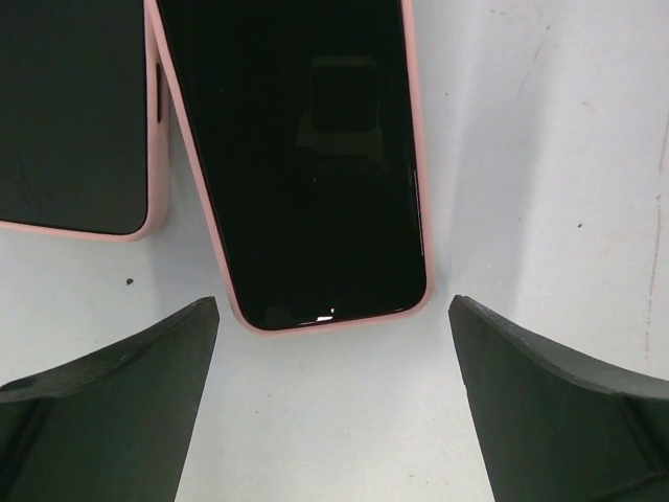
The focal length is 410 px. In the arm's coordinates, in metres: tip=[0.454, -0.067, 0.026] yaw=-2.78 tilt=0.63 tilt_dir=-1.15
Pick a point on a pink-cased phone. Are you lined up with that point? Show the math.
Pink-cased phone: pixel (421, 185)
Where the gripper would land, going straight down: (333, 299)
Error right in the picture ≈ 0.031 m
Error up in the picture ≈ 0.042 m
Picture right, in the arm's axes = (cos(yaw), sin(yaw)) = (cos(-2.78), sin(-2.78)) = (-0.935, -0.354)
Picture up, in the arm's axes = (-sin(yaw), cos(yaw)) = (0.354, -0.935)
Move = error right × picture right + error up × picture up = 0.031 × (-0.935, -0.354) + 0.042 × (0.354, -0.935) = (-0.014, -0.050) m
Goal = tip + move = (0.454, -0.067) + (-0.014, -0.050) = (0.440, -0.117) m
Length of the move = √((-0.014)² + (-0.050)²) = 0.052 m
Lined up (within 0.02 m)? 0.052 ≥ 0.02, so no
